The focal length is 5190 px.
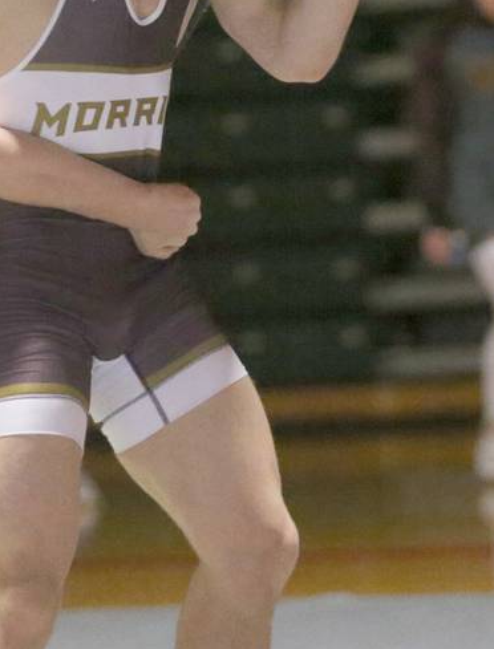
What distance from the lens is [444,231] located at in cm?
1722

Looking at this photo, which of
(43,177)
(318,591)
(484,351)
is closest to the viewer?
(43,177)

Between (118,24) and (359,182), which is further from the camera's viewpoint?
(359,182)

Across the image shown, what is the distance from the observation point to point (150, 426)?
6.28 m

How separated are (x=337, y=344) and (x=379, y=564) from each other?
648 cm

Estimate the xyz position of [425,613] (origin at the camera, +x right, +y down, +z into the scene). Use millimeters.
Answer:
(396, 642, 11532)

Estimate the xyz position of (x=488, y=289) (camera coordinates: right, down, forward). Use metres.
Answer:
(0.80, -0.12, 17.33)

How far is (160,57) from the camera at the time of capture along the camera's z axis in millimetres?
6269

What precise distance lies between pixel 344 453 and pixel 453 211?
1905mm

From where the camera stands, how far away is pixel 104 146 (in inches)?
247

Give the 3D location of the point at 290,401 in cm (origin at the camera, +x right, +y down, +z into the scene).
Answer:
(16, 29, 1957)

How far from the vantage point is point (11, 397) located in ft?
19.9

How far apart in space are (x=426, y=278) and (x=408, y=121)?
2.26 feet

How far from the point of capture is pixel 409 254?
20323 millimetres

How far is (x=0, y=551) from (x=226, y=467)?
1.28 feet

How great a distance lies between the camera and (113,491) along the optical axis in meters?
17.9

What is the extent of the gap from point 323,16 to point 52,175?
1.22 ft

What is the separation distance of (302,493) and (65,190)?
10.6m

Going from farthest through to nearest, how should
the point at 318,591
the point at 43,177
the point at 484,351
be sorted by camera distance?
the point at 484,351, the point at 318,591, the point at 43,177

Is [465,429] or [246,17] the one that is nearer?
[246,17]

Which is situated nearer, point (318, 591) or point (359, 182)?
point (318, 591)

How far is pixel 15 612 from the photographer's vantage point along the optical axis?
596 cm

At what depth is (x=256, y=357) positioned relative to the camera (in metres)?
19.7
